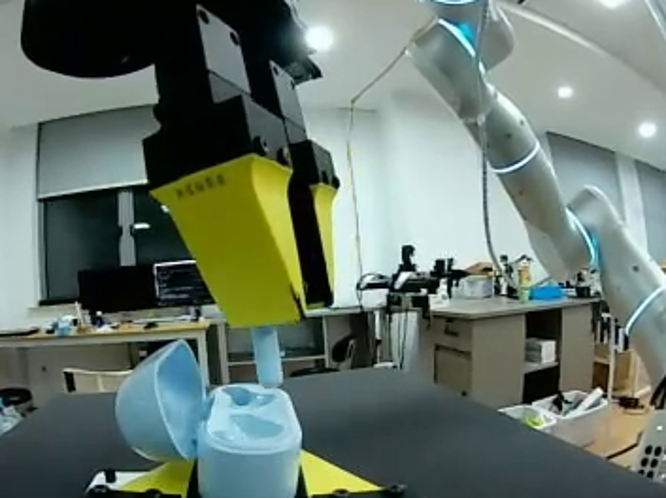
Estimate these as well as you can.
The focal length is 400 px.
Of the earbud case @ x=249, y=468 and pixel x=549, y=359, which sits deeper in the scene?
pixel x=549, y=359
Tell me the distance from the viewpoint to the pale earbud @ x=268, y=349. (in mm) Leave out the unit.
99
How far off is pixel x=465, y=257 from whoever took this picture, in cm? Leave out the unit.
310.3
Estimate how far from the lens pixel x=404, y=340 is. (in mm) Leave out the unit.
2584
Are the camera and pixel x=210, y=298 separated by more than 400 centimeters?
No.
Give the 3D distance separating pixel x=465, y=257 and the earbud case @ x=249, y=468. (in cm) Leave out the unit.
322.0
